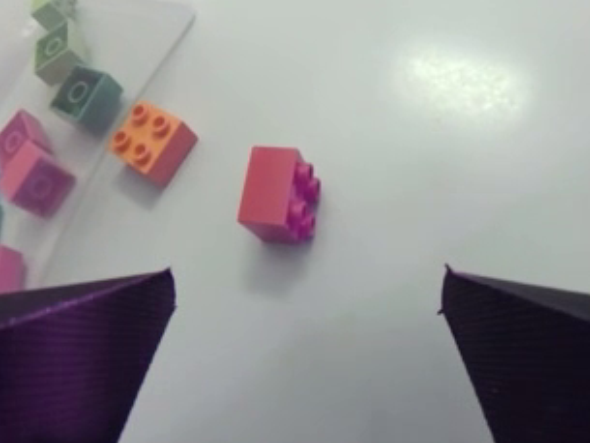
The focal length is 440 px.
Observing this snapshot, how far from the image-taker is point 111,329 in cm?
7.9

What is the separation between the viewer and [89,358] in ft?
0.232

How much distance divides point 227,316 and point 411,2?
7.31 inches

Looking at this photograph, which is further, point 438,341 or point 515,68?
point 515,68

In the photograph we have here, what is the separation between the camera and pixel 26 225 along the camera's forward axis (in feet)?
0.683

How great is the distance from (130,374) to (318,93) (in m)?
0.161

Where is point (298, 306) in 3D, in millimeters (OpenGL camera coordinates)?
(2, -36, -182)

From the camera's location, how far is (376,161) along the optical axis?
19.1 centimetres

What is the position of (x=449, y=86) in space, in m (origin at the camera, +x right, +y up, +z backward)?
(0.074, 0.063, -0.192)

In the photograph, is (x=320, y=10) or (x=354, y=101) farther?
(x=320, y=10)

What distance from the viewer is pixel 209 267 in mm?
195

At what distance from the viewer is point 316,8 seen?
22.3 cm

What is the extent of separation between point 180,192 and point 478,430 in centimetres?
17.2

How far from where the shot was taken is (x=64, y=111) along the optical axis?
192 mm

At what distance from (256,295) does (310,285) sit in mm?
24

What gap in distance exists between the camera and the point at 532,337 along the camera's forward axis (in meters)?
0.068

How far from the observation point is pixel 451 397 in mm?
157

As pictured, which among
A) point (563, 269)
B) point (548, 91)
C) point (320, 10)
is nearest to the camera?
point (563, 269)

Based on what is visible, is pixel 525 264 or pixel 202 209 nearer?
pixel 525 264

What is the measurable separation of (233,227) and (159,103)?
0.288 ft

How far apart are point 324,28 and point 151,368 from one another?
0.193 metres

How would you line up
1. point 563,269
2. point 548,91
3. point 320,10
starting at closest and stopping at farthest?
point 563,269
point 548,91
point 320,10

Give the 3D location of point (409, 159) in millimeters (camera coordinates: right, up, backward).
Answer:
(50, 27, -188)
